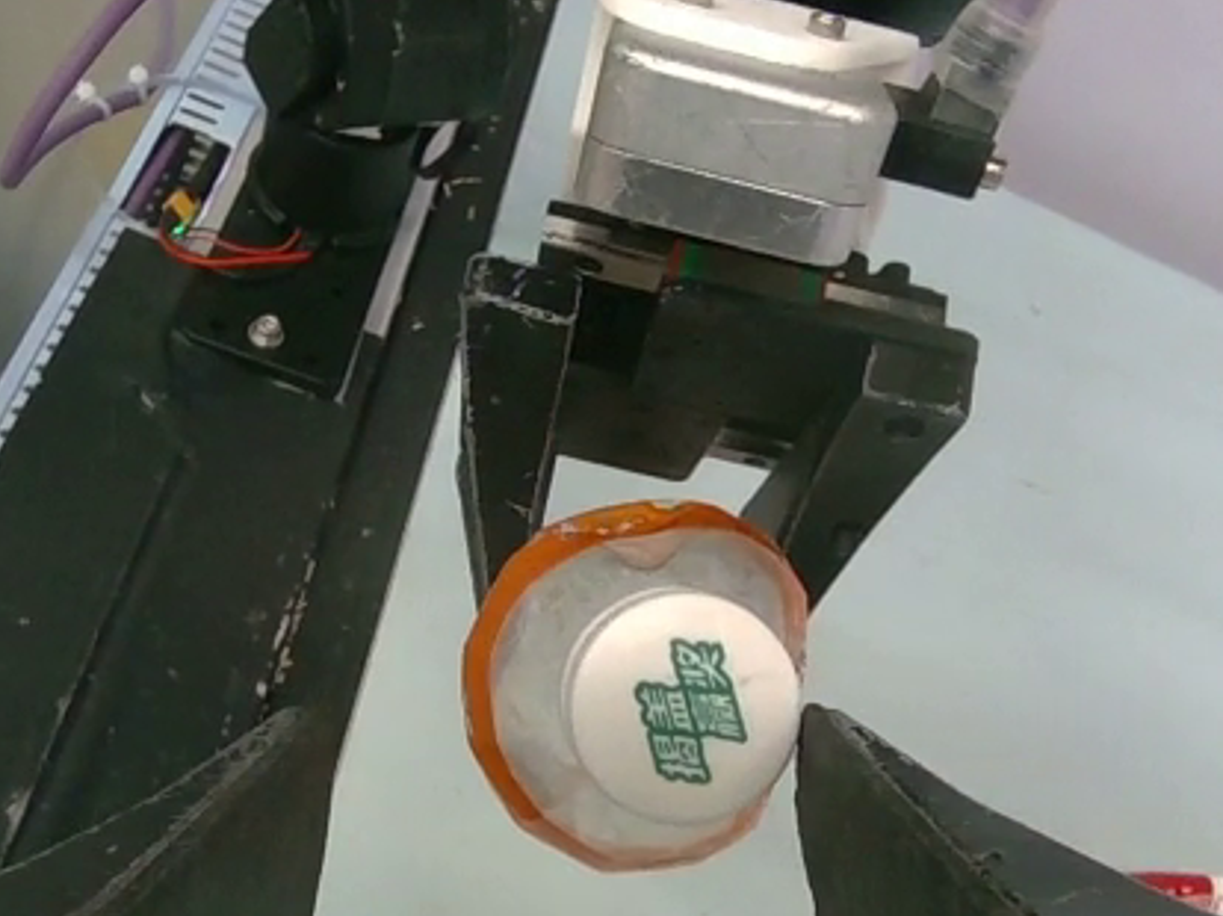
required jaw opening for the white cap:
3.1 centimeters
straight-line distance the bottle at 636,639 to the white cap at 683,698:
1.0 centimeters
